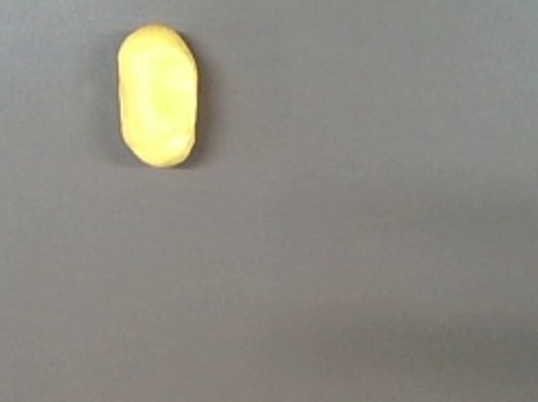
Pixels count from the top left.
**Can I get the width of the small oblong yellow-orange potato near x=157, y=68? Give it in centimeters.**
5.1

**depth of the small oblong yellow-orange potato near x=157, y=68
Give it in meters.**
0.533

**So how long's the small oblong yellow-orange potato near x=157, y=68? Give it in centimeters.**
9.3

